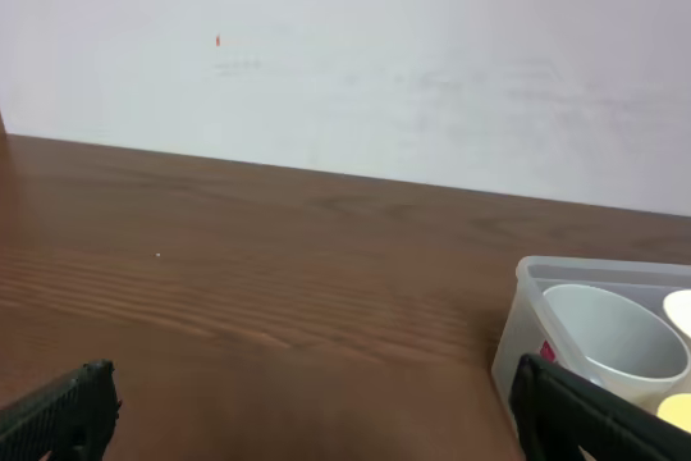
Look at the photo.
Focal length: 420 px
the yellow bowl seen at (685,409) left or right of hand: right
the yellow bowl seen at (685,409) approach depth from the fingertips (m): 0.070
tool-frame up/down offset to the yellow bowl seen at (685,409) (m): down: 0.091
